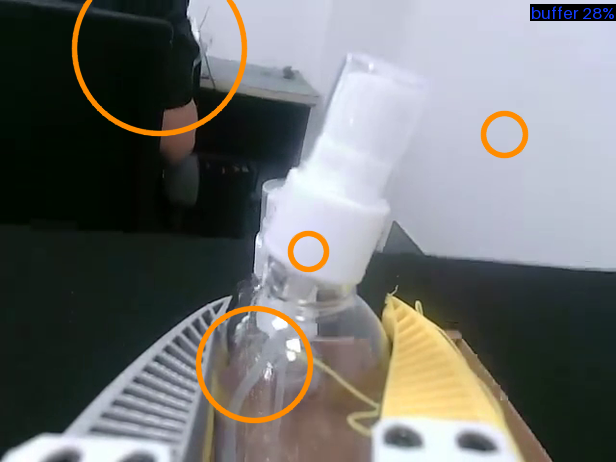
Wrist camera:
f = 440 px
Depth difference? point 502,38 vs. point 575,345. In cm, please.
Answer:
Just about 55.5 cm.
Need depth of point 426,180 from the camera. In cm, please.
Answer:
Close to 121.3 cm.
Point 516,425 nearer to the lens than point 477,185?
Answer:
Yes.
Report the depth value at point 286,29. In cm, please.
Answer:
It's 179.9 cm away.
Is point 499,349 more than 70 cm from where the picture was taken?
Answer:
No.
